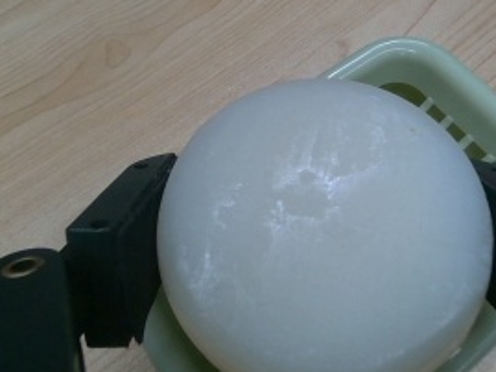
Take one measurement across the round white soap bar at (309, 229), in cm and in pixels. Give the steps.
True size ≈ 6.2 cm
Opposite edges: (159, 229), (489, 229)
Apparent size = 489 − 159 = 330 px
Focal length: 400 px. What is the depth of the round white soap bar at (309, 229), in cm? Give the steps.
Depth = focal length × true size / apparent size = 400 × 6.2 / 330 = 7.5 cm
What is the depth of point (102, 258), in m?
0.067
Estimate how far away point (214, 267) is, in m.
0.070
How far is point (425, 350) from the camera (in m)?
0.065
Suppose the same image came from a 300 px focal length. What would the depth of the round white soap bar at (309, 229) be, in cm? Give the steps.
Depth = focal length × true size / apparent size = 300 × 6.2 / 330 = 5.6 cm
